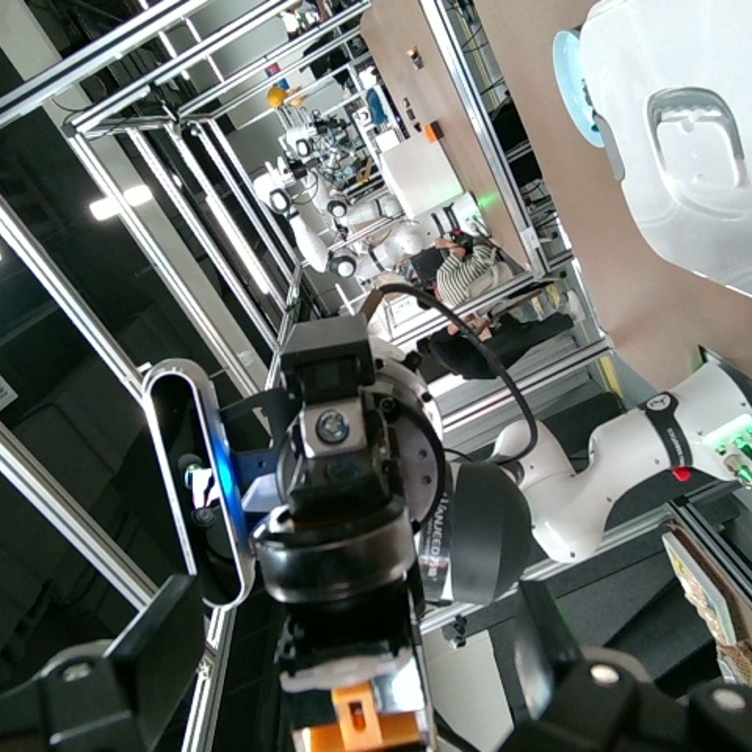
The switch near 356,716 — how far ahead of the fingertips along the approach axis (mm)? A rough figure will do. 11 mm
How far sideways must you move the gripper to be aligned with the switch near 356,716 (mm)? A rough figure will do. 3 mm left
How big a vertical shift, in the tool frame, aims the gripper at the switch near 356,716 (mm)? A rough figure will do. 43 mm down
